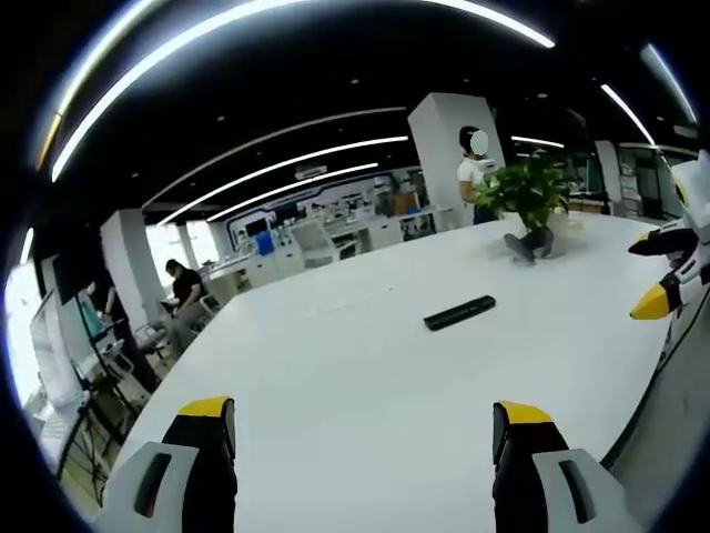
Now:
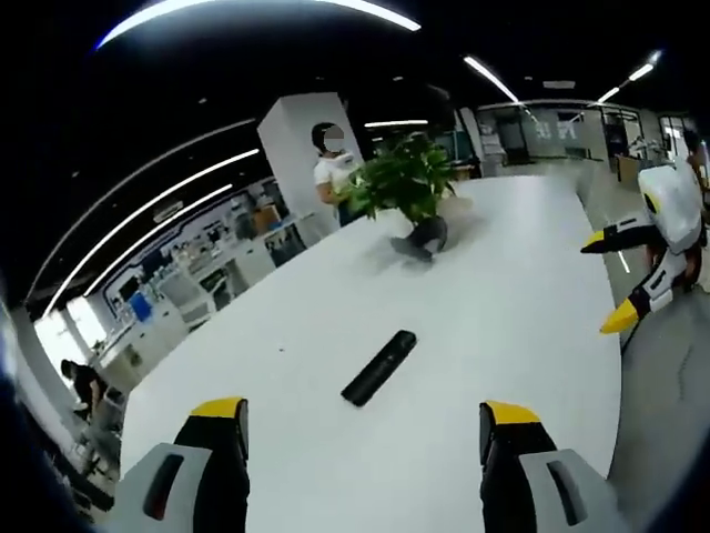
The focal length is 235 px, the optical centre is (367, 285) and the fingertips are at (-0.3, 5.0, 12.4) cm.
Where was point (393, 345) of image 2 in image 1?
[476, 302]
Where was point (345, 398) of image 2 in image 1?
[425, 323]
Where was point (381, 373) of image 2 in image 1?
[460, 315]
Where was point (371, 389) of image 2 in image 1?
[448, 322]
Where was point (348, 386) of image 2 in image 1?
[431, 316]
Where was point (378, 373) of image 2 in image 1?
[458, 315]
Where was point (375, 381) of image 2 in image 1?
[453, 318]
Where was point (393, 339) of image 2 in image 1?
[478, 299]
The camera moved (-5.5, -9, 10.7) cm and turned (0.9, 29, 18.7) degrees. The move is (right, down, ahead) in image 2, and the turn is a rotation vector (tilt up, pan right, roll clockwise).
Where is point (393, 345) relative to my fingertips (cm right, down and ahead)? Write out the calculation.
Match in image 1: (476, 302)
Lens distortion: too large to triangulate
Estimated depth ≈ 36.6 cm
Right of the camera ≈ 4.2 cm
Down from the camera ≈ 9.7 cm
From the fingertips = (right, down, depth) - fingertips = (4.2, 9.7, 36.6) - (-0.3, 5.0, 12.4) = (4.5, 4.7, 24.2) cm
Between the fingers? no
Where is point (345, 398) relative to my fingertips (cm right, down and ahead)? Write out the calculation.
Match in image 1: (425, 323)
Lens distortion: too large to triangulate
Estimated depth ≈ 30.7 cm
Right of the camera ≈ -3.1 cm
Down from the camera ≈ 16.1 cm
From the fingertips = (right, down, depth) - fingertips = (-3.1, 16.1, 30.7) - (-0.3, 5.0, 12.4) = (-2.8, 11.1, 18.3) cm
Between the fingers? no
